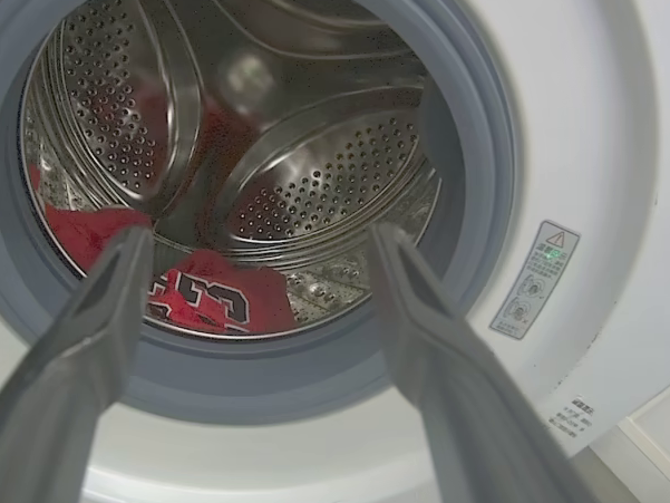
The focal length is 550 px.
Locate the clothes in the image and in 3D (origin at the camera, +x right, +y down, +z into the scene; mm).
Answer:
[216, 297], at (-118, 46, 541)

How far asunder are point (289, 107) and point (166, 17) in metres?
0.185

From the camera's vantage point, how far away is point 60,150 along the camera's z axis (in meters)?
0.664

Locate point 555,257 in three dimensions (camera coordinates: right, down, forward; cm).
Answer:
(13.5, 0.3, 35.8)

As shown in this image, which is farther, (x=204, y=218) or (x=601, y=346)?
(x=204, y=218)

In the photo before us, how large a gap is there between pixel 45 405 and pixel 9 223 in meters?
0.327

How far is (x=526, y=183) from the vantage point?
33.3 centimetres

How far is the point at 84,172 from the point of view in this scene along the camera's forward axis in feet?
2.298

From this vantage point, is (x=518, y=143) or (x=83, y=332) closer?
(x=83, y=332)

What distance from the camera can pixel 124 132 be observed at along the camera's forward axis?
0.689 metres

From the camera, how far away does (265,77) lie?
0.660 metres

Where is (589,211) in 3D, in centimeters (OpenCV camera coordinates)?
(15.0, -2.5, 34.3)

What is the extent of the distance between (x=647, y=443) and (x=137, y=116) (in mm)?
1731

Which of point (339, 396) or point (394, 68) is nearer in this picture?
point (339, 396)

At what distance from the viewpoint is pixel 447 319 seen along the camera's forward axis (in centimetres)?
8.3

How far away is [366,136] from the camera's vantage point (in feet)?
2.384

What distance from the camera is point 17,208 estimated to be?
0.366m

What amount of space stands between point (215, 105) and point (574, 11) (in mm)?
482
